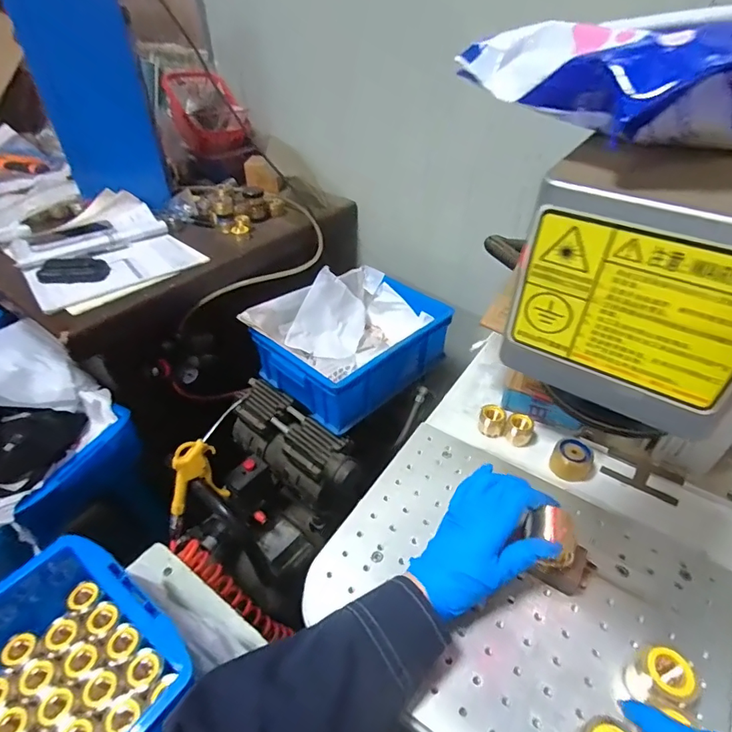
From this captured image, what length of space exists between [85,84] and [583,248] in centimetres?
98.3

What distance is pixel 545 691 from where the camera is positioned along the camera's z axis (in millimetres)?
359

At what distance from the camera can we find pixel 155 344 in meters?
0.837

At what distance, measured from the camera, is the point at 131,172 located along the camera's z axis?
3.275 feet

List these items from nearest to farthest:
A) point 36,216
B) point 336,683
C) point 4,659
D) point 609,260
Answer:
point 609,260 < point 336,683 < point 4,659 < point 36,216

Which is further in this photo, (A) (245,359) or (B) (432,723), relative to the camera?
(A) (245,359)

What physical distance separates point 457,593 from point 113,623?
0.416 m

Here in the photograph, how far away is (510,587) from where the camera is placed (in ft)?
1.361

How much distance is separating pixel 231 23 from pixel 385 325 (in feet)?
2.475

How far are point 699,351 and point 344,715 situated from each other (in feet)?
1.026

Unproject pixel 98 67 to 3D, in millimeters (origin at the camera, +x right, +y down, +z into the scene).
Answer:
(-483, -538, 820)

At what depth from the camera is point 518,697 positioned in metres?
0.355

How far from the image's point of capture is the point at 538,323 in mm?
205

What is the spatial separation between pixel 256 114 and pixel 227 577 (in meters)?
1.041

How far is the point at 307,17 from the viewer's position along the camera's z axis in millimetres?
1014

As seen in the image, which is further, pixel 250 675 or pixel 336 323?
pixel 336 323

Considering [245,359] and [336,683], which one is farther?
[245,359]

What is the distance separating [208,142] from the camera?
1.102 meters

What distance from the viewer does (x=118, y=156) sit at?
3.141 feet

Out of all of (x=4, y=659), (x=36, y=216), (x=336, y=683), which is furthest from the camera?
(x=36, y=216)

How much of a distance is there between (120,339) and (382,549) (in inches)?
22.93

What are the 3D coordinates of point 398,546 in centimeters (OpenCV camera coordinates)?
(3.2, 17.8, 44.7)

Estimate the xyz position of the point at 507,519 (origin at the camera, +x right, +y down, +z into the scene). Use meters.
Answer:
(0.119, 0.129, 0.382)
